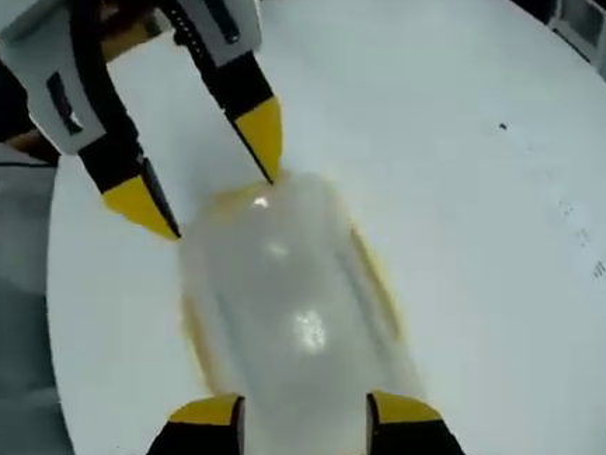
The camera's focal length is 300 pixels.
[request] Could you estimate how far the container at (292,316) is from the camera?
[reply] ~22 centimetres.
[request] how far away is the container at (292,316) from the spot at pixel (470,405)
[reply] ~17 centimetres.
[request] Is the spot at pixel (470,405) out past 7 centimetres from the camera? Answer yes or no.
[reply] Yes.
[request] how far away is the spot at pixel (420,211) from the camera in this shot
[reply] ~25 centimetres.
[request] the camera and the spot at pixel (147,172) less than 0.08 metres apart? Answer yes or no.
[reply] No.
